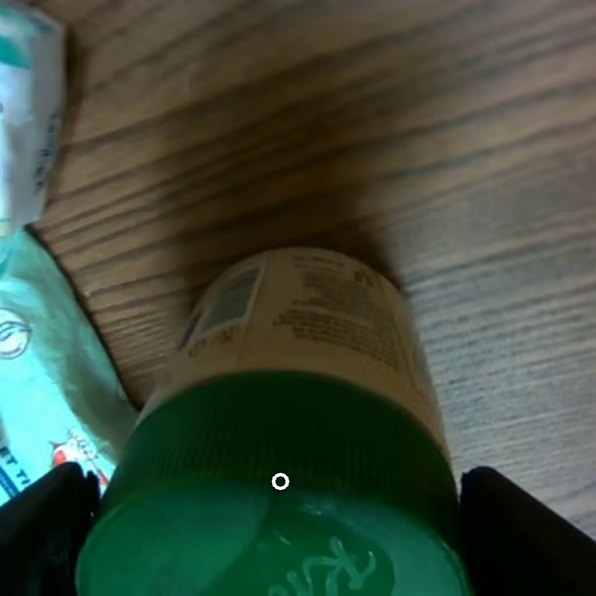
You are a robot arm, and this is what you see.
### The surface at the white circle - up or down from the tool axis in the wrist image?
Up.

